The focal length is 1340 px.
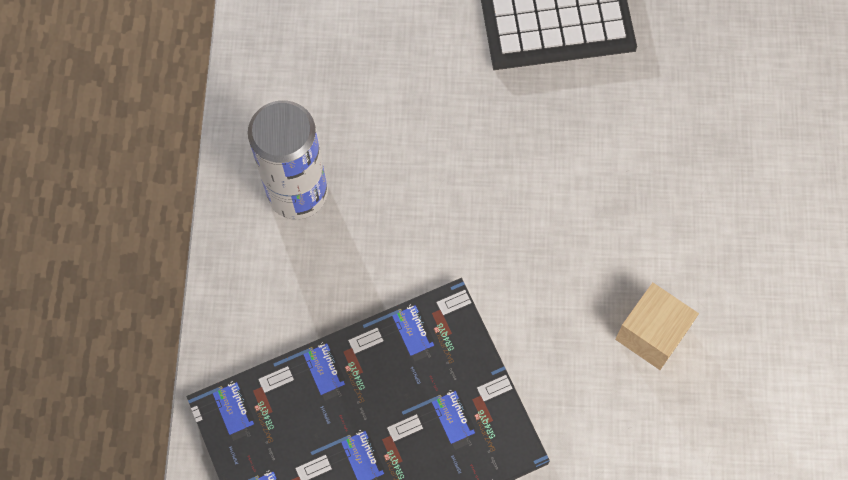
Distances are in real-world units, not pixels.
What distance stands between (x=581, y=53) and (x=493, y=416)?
340 mm

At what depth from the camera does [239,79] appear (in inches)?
47.34

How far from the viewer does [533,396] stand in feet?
3.619

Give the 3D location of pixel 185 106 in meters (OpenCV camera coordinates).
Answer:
(-0.384, -0.215, 2.157)

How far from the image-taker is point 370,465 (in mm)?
1068

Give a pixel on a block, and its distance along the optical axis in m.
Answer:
(656, 326), 1.076 m

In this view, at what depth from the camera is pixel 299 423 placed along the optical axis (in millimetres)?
1080

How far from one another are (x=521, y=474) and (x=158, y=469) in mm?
1018

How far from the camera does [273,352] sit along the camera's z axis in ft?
3.666

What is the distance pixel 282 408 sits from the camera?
1084 mm

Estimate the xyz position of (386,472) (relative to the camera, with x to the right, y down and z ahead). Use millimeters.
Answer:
(-30, 185, 1066)

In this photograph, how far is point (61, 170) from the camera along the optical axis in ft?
6.961

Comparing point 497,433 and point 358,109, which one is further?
point 358,109

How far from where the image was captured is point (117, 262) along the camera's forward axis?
81.47 inches

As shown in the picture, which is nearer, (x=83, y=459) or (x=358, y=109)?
(x=358, y=109)

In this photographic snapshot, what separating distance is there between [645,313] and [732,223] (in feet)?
0.443

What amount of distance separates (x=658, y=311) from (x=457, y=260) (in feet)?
0.581
